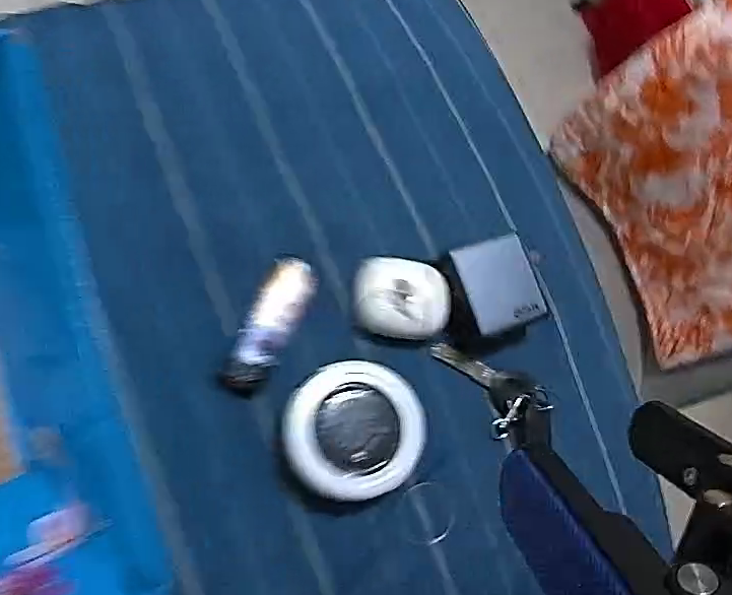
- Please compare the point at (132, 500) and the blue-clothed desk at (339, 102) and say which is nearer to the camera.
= point at (132, 500)
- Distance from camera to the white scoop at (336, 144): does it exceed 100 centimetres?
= no white scoop visible
